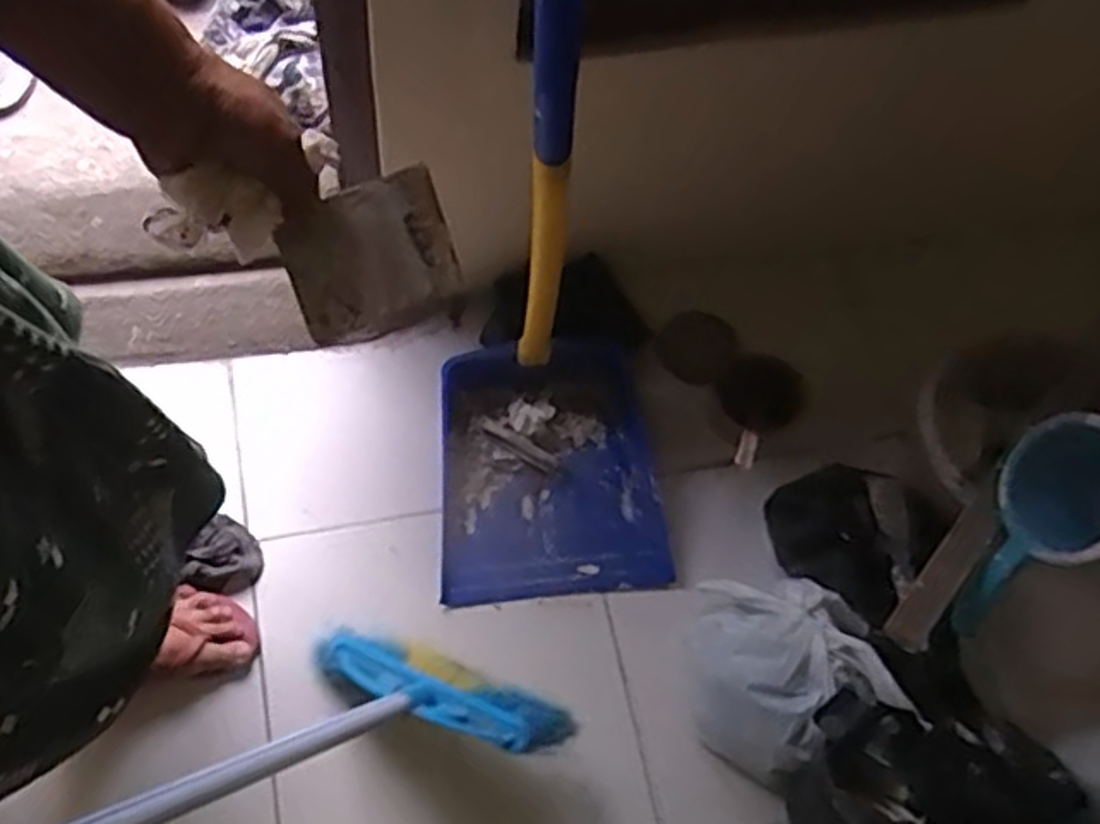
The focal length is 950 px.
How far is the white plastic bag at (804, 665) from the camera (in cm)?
98.3
